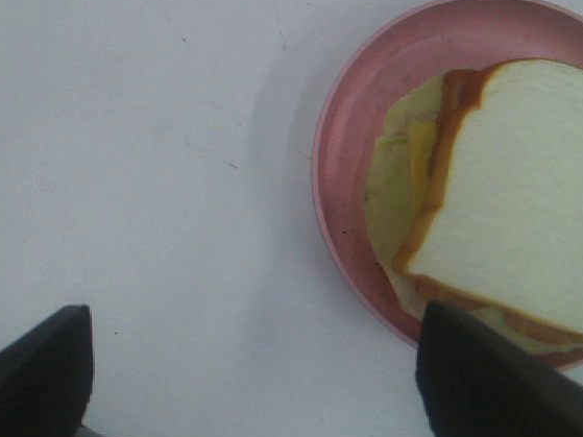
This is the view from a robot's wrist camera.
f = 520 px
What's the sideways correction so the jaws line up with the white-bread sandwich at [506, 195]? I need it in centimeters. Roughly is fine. For the fingers to line up with the white-bread sandwich at [506, 195], the hand should shift 13 cm right.
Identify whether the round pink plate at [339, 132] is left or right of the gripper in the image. To reach the round pink plate at [339, 132], the hand has to go right.
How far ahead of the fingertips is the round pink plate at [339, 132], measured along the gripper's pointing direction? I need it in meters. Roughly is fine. In the gripper's forward direction, the gap from the tips to the round pink plate at [339, 132] measures 0.20 m.
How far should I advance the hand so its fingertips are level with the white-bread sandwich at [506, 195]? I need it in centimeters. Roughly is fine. In the pointing direction, the distance still to close between the jaws and the white-bread sandwich at [506, 195] is 14 cm.
